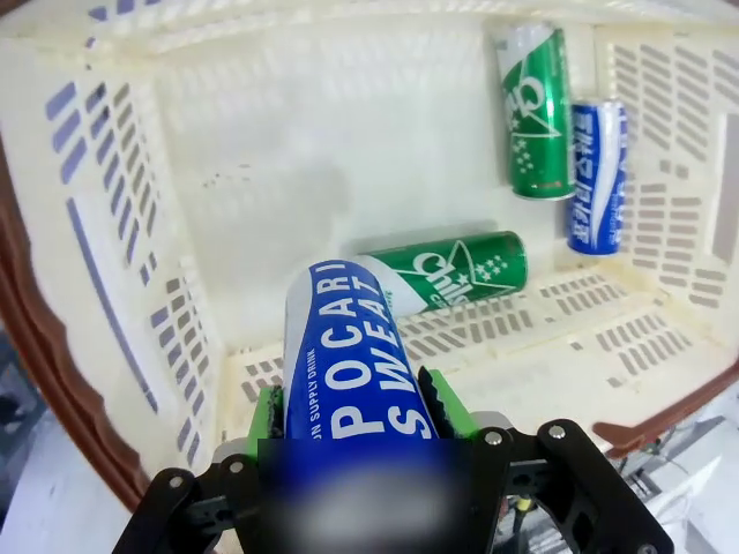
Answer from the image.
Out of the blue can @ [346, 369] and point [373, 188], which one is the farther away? Point [373, 188]
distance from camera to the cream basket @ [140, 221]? 7.6 inches
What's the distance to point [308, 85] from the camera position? 10.4 inches
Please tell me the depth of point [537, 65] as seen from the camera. 9.6 inches
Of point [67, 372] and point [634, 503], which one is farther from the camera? Point [67, 372]
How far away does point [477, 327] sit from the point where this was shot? 12.6 inches
